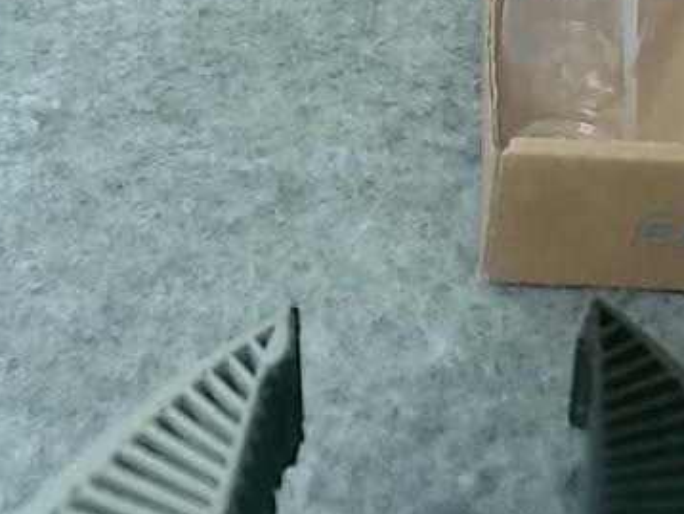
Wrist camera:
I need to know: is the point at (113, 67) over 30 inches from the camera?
Nope.
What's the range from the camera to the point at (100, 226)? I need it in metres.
Its depth is about 0.256 metres.
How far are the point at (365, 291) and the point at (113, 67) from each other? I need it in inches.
It's about 5.0 inches.
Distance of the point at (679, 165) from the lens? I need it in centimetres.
It's 17.4 centimetres away.
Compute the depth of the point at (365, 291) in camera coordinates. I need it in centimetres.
It's about 23.3 centimetres away.
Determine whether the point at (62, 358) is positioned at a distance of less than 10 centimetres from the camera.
Nope.
